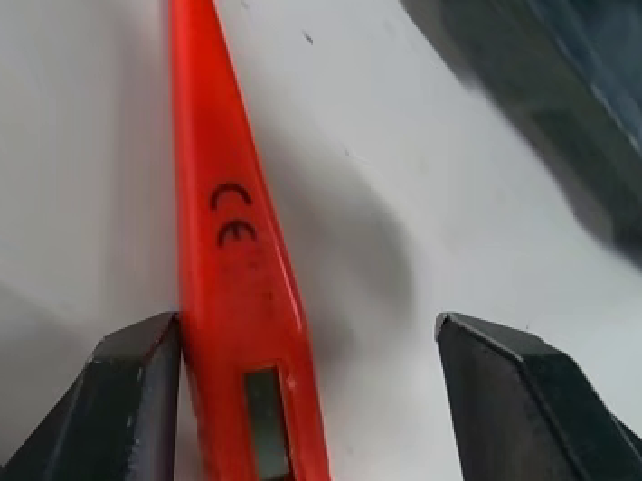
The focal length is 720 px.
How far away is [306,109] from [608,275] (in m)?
0.064

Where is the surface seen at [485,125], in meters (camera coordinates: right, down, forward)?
(0.026, -0.018, 0.117)

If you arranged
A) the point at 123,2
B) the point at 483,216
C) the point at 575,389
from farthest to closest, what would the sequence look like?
the point at 483,216 > the point at 123,2 > the point at 575,389

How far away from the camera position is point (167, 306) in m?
0.103

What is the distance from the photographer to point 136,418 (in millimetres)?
71

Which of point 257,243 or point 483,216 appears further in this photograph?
point 483,216

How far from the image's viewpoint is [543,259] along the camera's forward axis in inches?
4.94

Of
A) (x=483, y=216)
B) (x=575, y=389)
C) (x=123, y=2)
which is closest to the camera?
(x=575, y=389)

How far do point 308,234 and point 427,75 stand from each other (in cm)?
3.0

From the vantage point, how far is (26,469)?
0.066 meters

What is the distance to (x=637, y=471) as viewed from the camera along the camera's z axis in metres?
0.068

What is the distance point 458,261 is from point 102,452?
0.233 ft

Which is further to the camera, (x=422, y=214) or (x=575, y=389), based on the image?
(x=422, y=214)

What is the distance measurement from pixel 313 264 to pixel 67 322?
0.038m

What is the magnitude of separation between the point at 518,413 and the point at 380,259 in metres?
0.042

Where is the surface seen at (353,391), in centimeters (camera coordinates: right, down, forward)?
(0.5, 2.5, 11.6)

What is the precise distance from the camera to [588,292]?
0.130 m

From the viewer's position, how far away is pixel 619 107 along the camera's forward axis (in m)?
0.090

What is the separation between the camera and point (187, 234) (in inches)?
3.82

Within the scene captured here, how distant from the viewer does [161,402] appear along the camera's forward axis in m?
0.086

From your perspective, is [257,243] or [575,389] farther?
[257,243]

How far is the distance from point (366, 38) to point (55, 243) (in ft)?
0.176

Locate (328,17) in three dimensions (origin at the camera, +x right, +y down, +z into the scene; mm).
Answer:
(1, -32, 105)
